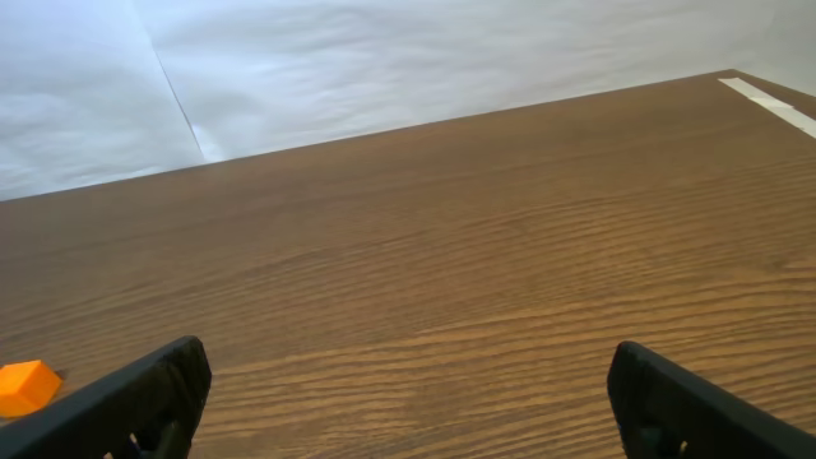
30 cm forward along the gripper axis — would that still leave it short of the orange cube at pixel 29,381? Return JSON.
=> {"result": false}
gripper to the orange cube at pixel 29,381: go left or go right? Return JSON.
=> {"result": "left"}
